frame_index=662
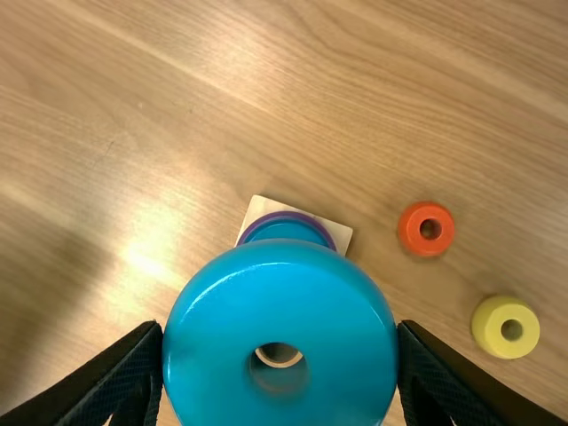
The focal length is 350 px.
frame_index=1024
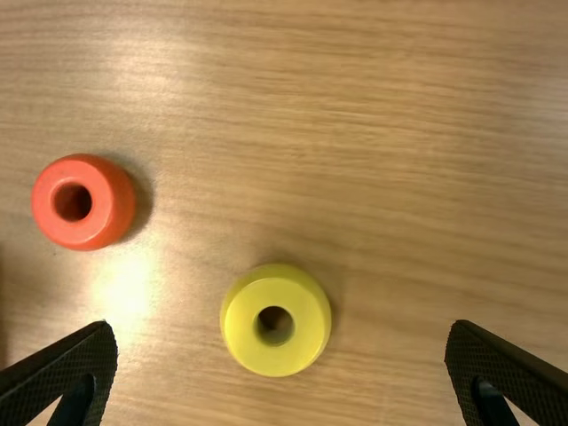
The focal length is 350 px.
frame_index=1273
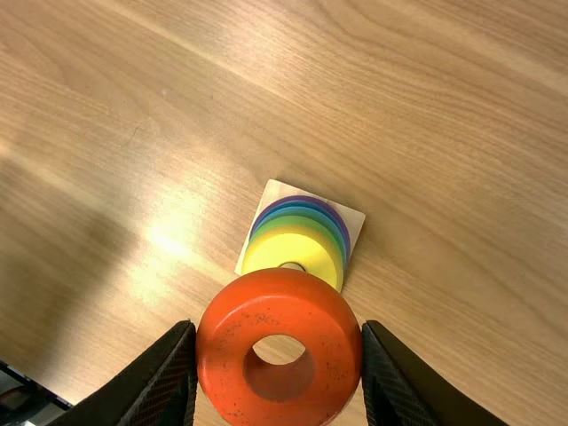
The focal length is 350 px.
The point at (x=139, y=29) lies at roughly 30.3 cm from the camera.
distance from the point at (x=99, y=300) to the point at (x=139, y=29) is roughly 24.8 cm
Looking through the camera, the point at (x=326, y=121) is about 29.3 cm away.
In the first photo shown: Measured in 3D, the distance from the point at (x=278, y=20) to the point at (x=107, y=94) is 15.8 cm.
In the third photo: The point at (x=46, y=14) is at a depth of 31.0 cm.
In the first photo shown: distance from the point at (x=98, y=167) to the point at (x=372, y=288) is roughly 27.9 cm
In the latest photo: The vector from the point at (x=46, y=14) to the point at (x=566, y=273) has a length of 50.6 cm.
